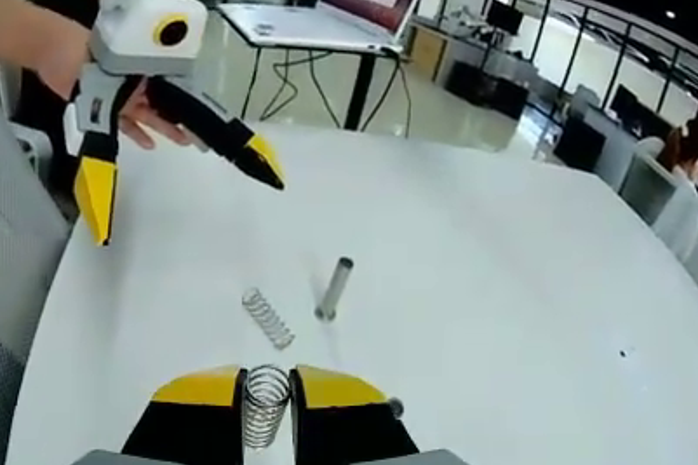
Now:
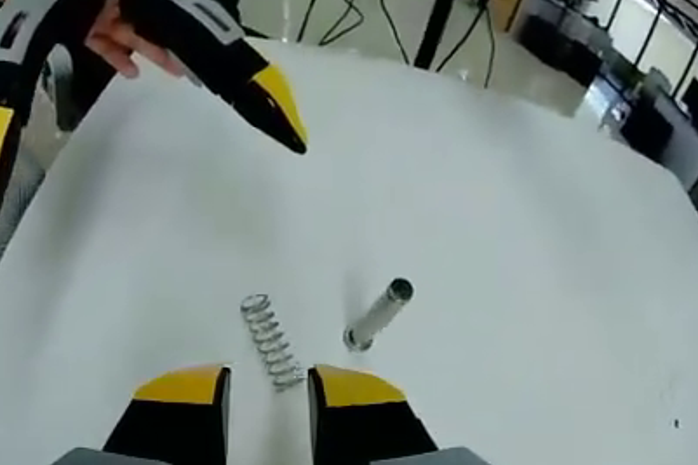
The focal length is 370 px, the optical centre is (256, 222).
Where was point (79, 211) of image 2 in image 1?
[111, 252]
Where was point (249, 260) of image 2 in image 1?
[242, 273]
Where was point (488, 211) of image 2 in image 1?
[410, 228]
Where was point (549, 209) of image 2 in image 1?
[464, 221]
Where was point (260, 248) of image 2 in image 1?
[248, 265]
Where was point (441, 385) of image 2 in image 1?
[391, 338]
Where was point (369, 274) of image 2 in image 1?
[326, 275]
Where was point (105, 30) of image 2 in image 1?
[129, 113]
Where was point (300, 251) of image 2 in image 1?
[275, 265]
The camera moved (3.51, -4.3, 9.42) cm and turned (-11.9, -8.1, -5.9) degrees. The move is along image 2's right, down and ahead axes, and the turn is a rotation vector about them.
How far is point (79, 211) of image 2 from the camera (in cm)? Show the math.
Same point in image 1: (111, 252)
Lens distortion: too large to triangulate
Depth ≈ 22.3 cm
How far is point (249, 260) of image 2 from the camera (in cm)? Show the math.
Same point in image 1: (242, 273)
Lens distortion: small
Corrected for the turn = (242, 273) rotated by (11.9, 8.1, 5.9) degrees = (293, 197)
Parallax in y = 197 - 260 = -63 px
Pixels from centre = 197 - 222 = -25 px
Depth = (focal length * move down - pixels from centre * move ahead) / parallax = (370 * (-4.3) - (-25) * 9.42) / (-63) = (-1591 - (-235.5)) / (-63) = -1355.5 / (-63) = 21.5 cm
